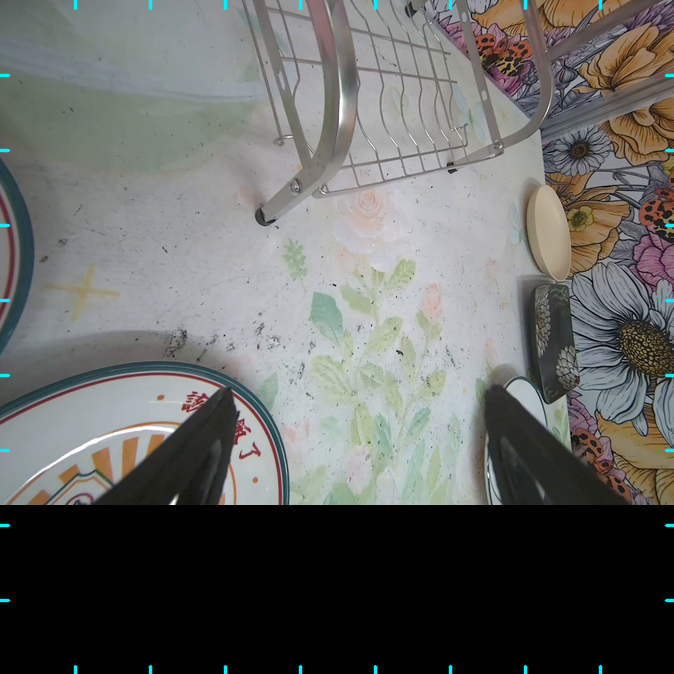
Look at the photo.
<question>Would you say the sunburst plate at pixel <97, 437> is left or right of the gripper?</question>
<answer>Left.</answer>
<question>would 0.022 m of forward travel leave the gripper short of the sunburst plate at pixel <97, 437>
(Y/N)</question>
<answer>Y.</answer>
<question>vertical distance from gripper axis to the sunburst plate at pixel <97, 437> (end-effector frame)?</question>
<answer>0.082 m down.</answer>
